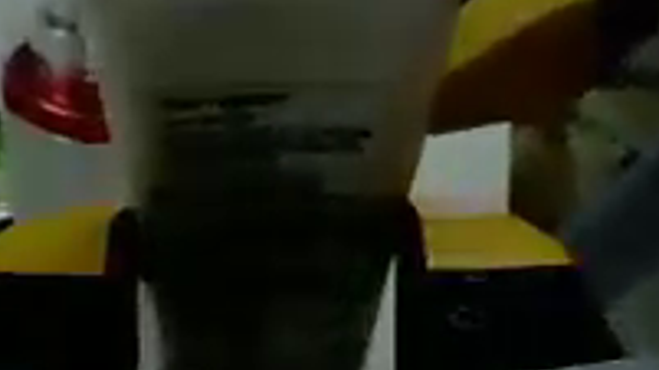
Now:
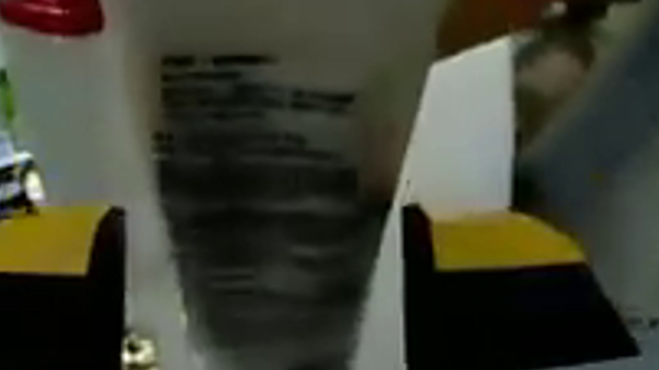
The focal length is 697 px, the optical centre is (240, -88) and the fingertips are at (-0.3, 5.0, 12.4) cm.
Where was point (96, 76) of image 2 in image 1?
[98, 167]
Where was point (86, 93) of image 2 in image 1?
[83, 181]
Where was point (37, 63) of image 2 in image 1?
[33, 144]
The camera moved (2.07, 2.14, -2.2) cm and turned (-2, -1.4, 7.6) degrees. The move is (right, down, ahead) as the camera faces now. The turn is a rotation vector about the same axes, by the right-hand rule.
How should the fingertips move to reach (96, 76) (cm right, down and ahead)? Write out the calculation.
In image 1: (98, 167)
Lens distortion: too large to triangulate
Depth by eye ≈ 20.0 cm
Right of the camera ≈ -4.3 cm
Down from the camera ≈ 4.9 cm
From the fingertips = (right, down, depth) - fingertips = (-4.3, 4.9, 20.0) - (-0.3, 5.0, 12.4) = (-4.0, -0.1, 7.6) cm
If I closed now, would that point be between the fingertips? no
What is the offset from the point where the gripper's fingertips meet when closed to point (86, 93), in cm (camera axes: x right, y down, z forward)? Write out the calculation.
In image 1: (83, 181)
Lens distortion: too large to triangulate
Depth by eye ≈ 20.1 cm
Right of the camera ≈ -4.6 cm
Down from the camera ≈ 5.4 cm
From the fingertips = (right, down, depth) - fingertips = (-4.6, 5.4, 20.1) - (-0.3, 5.0, 12.4) = (-4.3, 0.4, 7.7) cm
If I closed now, would that point be between the fingertips? no
